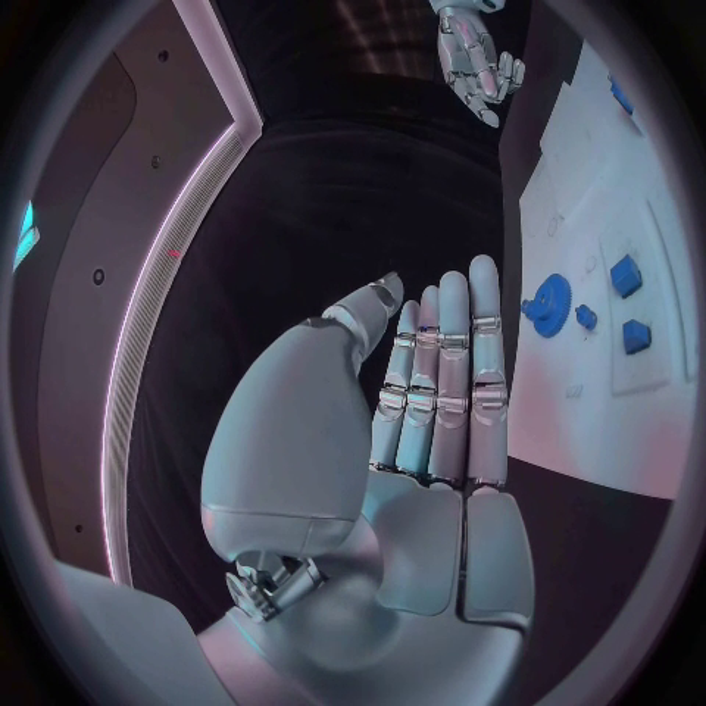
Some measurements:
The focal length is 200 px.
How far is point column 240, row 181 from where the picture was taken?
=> 40.5 in
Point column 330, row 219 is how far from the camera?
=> 27.6 in
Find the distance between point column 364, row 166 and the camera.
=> 28.7 in
